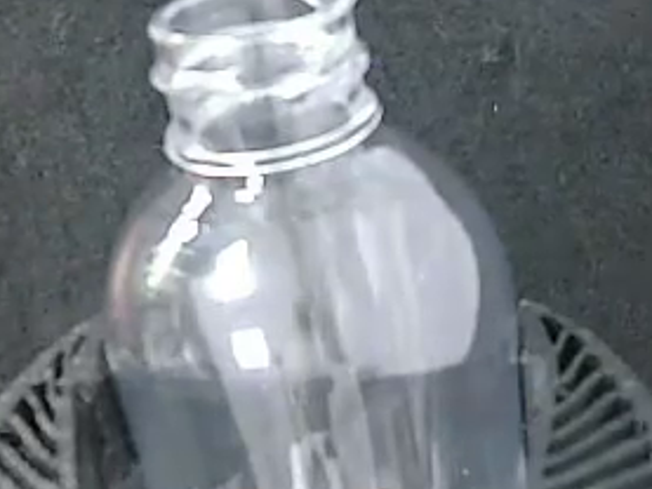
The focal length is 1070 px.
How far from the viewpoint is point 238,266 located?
114 millimetres

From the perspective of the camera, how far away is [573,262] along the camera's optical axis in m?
0.224

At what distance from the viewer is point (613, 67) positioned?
0.234 m

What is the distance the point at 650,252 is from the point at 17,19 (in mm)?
155

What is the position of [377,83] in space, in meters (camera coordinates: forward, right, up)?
(0.239, 0.012, 0.036)

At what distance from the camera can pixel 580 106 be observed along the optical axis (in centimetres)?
23.3

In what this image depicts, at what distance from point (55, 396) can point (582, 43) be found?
0.522ft

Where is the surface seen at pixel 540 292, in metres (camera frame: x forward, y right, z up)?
(0.223, 0.045, -0.010)

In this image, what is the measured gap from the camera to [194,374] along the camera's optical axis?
11.6 centimetres

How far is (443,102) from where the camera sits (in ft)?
0.776

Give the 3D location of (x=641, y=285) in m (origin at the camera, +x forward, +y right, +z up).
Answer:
(0.221, 0.065, -0.008)

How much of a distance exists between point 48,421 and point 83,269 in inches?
4.84

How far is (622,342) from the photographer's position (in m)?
0.218

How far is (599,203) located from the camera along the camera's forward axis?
8.92 inches

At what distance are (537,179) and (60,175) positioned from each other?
0.349 feet

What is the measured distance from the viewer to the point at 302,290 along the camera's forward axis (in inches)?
4.43
